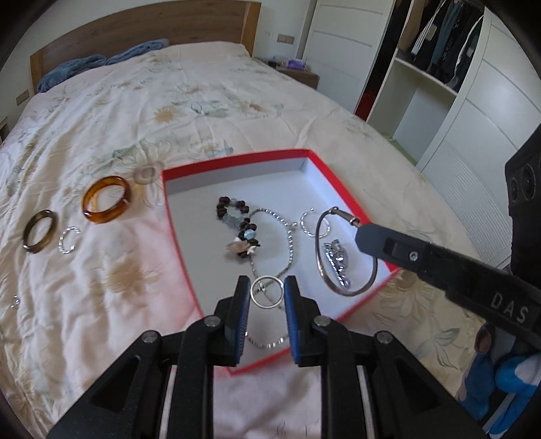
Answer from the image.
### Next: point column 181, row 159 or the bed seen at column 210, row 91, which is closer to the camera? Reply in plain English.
Between point column 181, row 159 and the bed seen at column 210, row 91, the one that comes first in depth is point column 181, row 159.

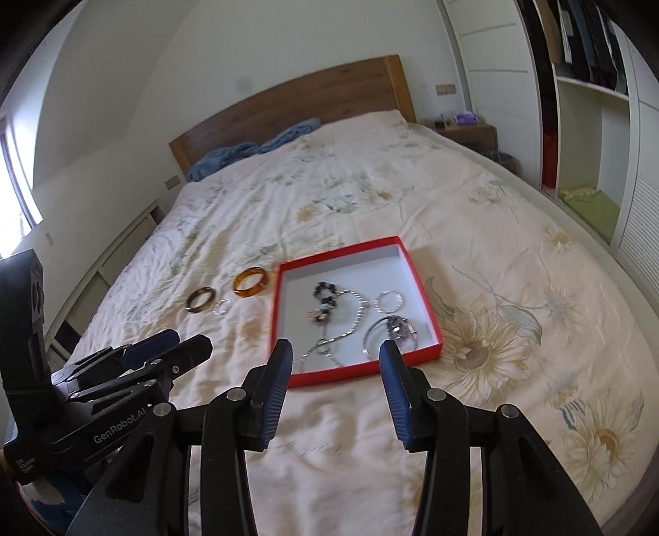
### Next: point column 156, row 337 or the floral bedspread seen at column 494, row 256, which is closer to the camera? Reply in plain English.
Between point column 156, row 337 and the floral bedspread seen at column 494, row 256, the one that comes first in depth is point column 156, row 337.

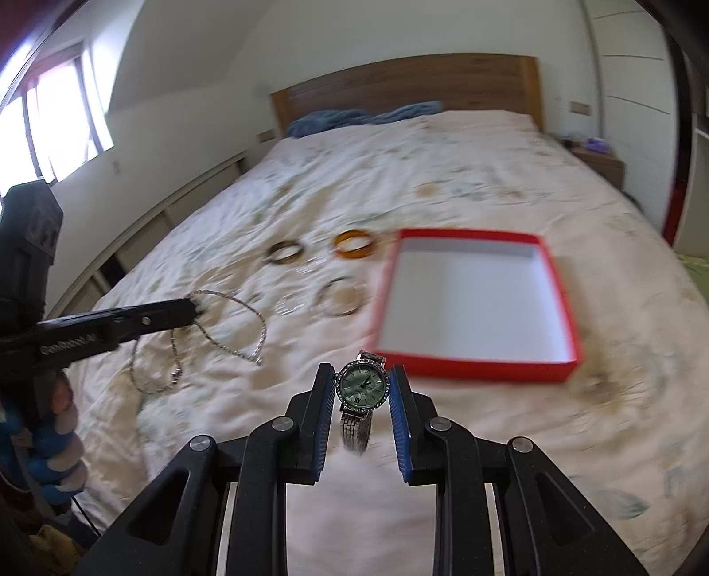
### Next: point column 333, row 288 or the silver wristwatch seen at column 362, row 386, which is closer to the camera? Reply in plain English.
Between point column 333, row 288 and the silver wristwatch seen at column 362, row 386, the one that comes first in depth is the silver wristwatch seen at column 362, row 386.

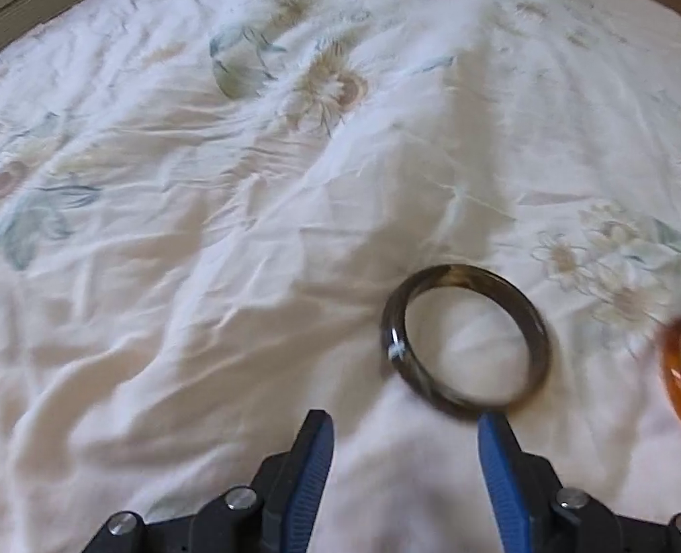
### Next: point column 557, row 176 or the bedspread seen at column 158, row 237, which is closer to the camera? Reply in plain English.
Between point column 557, row 176 and the bedspread seen at column 158, row 237, the one that comes first in depth is the bedspread seen at column 158, row 237.

